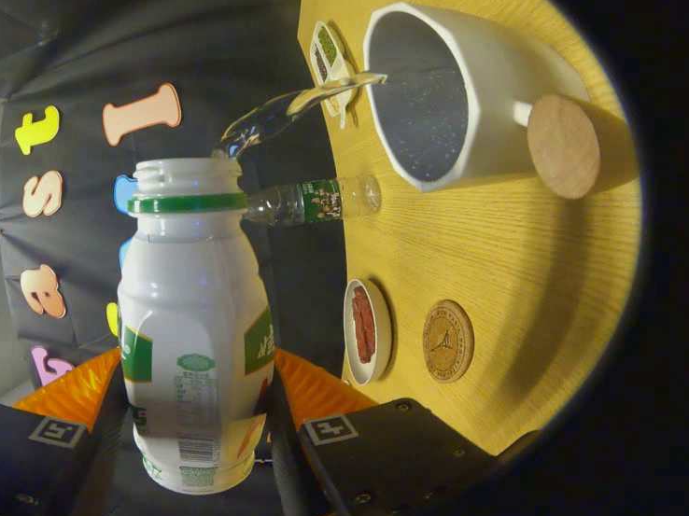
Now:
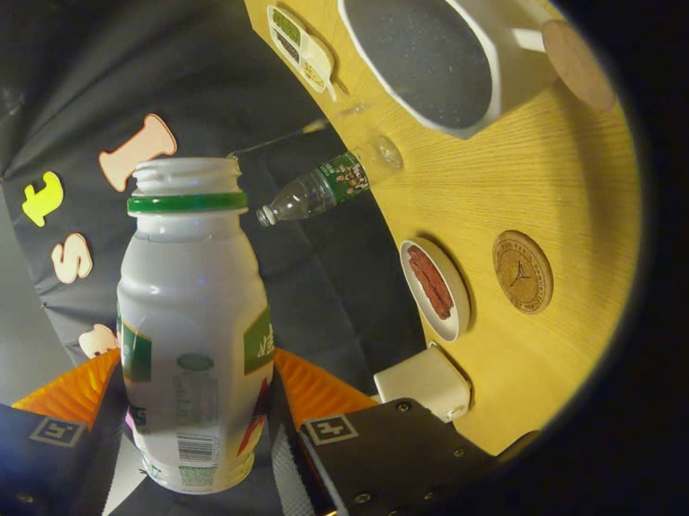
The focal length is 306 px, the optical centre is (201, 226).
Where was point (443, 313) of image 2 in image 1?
[364, 357]
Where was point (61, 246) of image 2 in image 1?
[37, 179]
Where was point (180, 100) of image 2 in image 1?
[201, 80]
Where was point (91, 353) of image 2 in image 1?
[27, 293]
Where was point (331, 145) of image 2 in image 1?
[323, 167]
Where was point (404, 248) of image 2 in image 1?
[352, 286]
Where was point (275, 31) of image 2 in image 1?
[316, 46]
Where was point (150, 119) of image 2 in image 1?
[165, 88]
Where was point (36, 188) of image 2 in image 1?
[35, 118]
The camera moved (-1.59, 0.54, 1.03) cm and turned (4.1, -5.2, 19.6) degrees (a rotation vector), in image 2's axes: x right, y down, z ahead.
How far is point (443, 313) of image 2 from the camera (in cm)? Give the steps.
Match in image 1: (364, 357)
Lens distortion: too large to triangulate
Estimated depth ~ 32.9 cm
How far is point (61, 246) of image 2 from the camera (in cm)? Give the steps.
Match in image 1: (37, 179)
Lens distortion: too large to triangulate
Estimated depth ~ 106.8 cm
